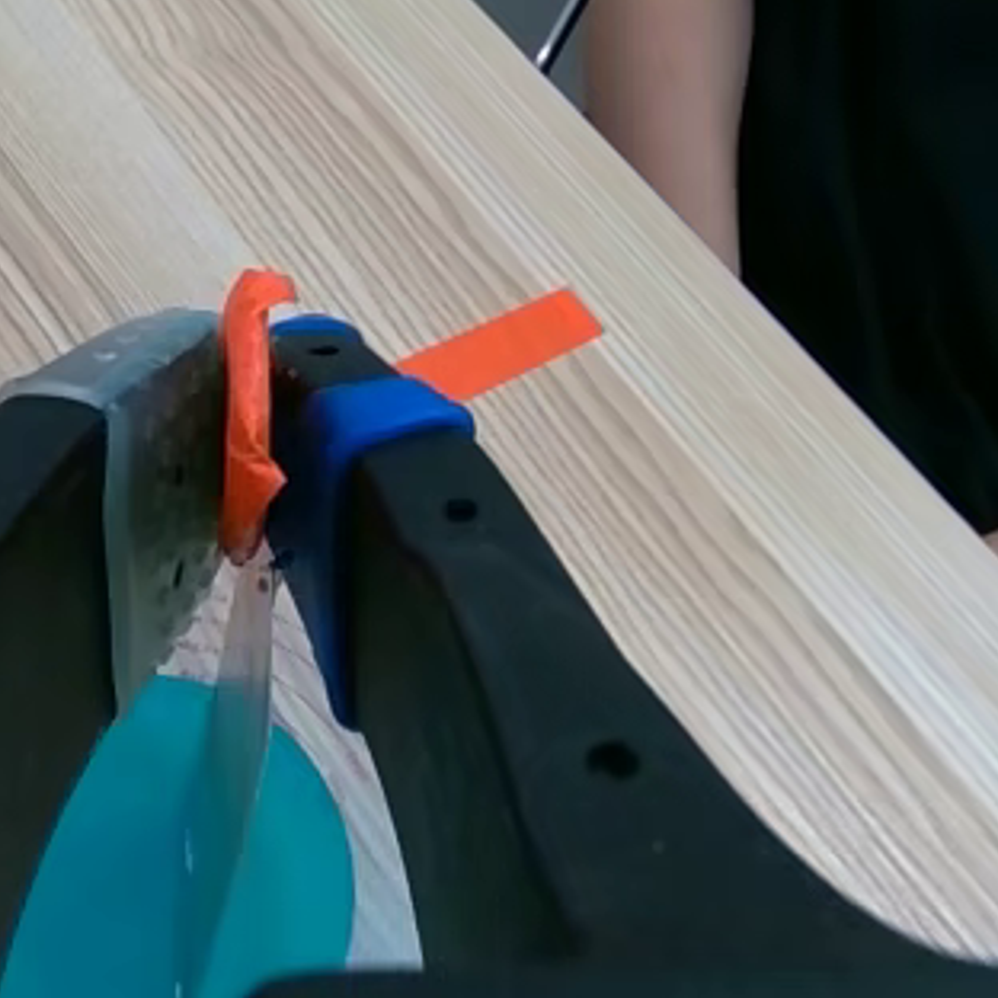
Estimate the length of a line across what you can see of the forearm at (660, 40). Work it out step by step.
True size ≈ 7.8 cm
Edge pixels: (591, 36), (750, 46)
Size in the image = √((750 - 591)² + (46 - 36)²) = 159 px
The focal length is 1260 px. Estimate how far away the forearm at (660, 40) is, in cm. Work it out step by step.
Depth = focal length × true size / size in the image = 1260 × 7.8 / 159 = 61.8 cm
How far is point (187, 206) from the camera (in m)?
0.380
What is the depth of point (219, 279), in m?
0.366
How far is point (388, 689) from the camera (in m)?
0.094
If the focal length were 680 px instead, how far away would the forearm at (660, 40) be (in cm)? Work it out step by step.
Depth = focal length × true size / size in the image = 680 × 7.8 / 159 = 33.4 cm
